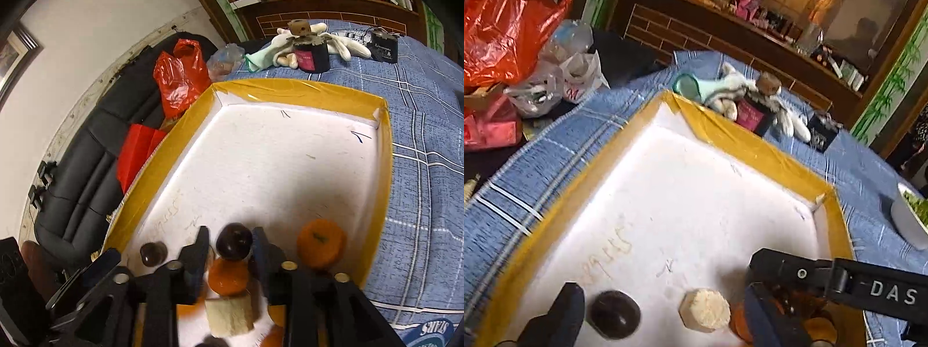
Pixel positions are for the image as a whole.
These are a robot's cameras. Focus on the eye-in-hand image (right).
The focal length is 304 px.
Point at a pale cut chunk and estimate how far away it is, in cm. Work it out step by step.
Location: (704, 311)
Endpoints: (678, 310), (730, 310)
Span in pixels = 730 − 678 = 52 px
Real span ≈ 3.2 cm
Depth = focal length × real span ÷ span in pixels = 304 × 3.2 ÷ 52 = 18.7 cm
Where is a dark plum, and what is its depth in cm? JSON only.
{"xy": [616, 314], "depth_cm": 14.7}
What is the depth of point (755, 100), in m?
0.390
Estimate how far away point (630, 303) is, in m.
0.155
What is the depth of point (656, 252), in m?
0.211
